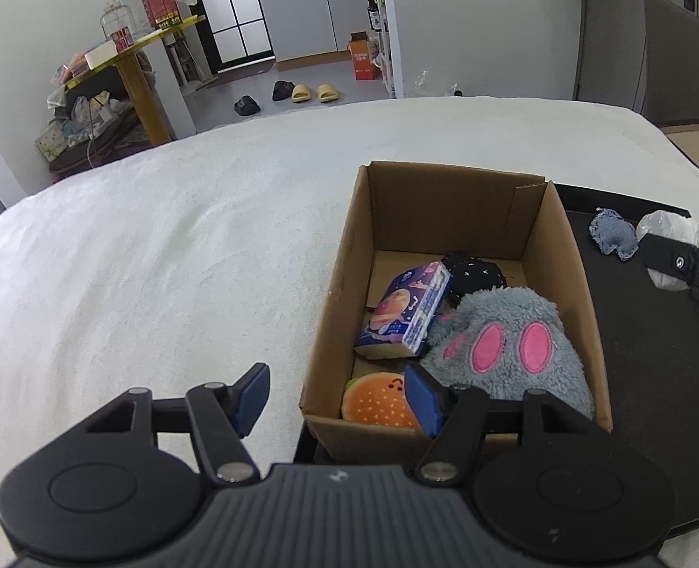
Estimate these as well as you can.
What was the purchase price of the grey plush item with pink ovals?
The photo cannot show this.
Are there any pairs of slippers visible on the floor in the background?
Yes, there are slippers on the floor in the background.
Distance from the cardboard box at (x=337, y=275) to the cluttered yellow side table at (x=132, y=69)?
1114 millimeters
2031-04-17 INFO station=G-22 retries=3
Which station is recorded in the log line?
G-22
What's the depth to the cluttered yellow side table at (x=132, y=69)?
779 millimeters
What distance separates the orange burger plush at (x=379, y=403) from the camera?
203 millimeters
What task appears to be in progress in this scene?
Apparently placing items into, or removing them from, a box.
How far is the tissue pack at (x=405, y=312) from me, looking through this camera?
223 millimeters
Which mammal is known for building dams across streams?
The beaver.
